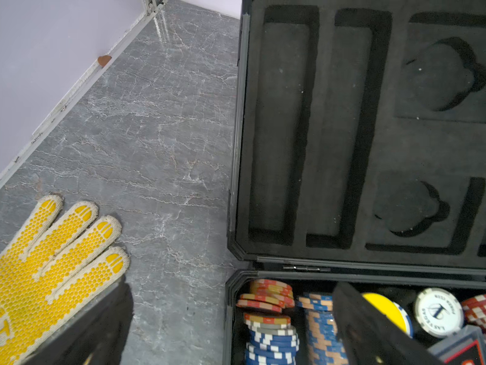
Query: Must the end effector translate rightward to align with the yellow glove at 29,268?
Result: No
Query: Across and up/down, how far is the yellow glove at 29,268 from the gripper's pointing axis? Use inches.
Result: 8.1 inches left, then 3.3 inches down
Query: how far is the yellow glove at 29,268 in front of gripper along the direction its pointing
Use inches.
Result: ~3.5 inches
